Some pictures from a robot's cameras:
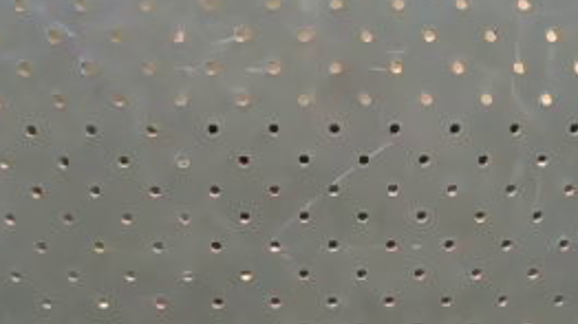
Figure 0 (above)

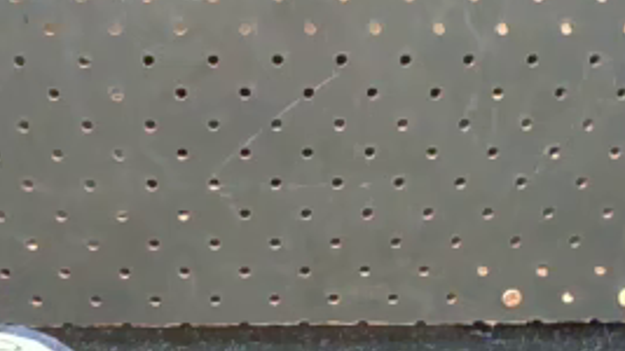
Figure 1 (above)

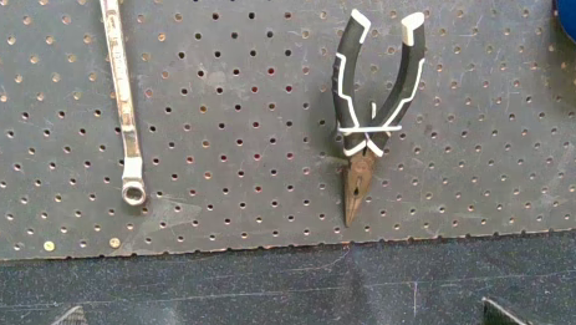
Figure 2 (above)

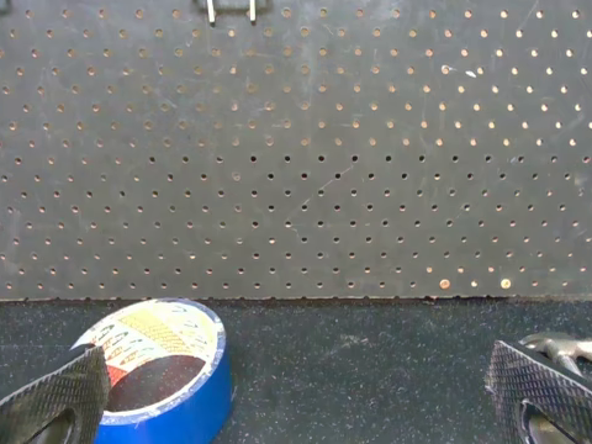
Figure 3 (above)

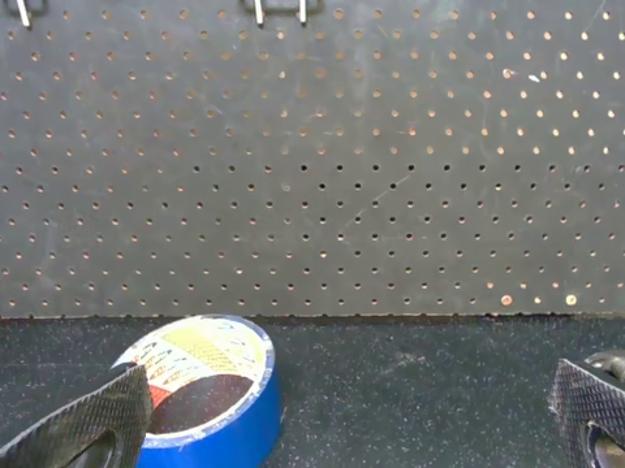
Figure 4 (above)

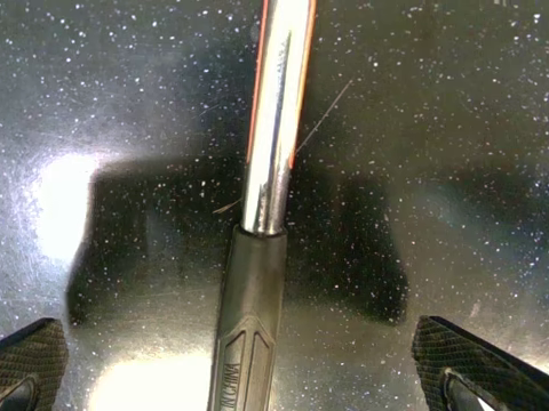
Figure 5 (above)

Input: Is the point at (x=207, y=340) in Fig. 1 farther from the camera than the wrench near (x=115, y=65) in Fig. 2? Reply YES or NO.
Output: YES
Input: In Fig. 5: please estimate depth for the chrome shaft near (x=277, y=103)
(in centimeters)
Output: 8.6
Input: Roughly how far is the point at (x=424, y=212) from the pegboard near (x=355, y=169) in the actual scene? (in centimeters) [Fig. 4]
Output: 6.0
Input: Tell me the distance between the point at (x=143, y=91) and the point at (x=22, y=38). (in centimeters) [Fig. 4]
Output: 8.5
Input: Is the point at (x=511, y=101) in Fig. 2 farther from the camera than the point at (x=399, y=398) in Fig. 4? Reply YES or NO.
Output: YES
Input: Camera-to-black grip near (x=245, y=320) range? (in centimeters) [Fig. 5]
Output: 9.3
